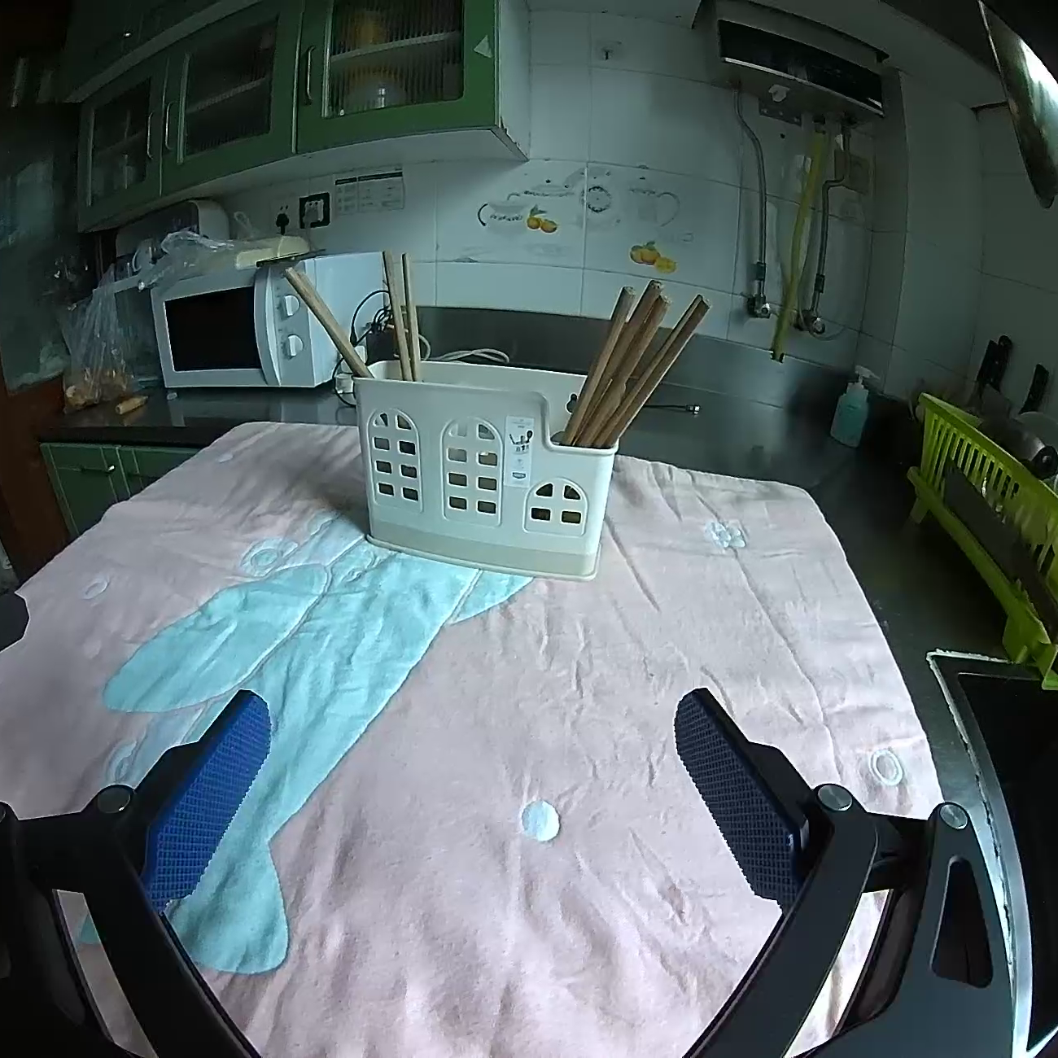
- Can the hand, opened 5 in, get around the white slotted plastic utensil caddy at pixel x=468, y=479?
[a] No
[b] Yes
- [a] No
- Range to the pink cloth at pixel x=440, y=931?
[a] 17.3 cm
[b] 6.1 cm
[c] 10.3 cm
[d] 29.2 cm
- [a] 17.3 cm
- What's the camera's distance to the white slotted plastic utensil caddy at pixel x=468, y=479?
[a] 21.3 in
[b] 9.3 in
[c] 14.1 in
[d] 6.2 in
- [c] 14.1 in
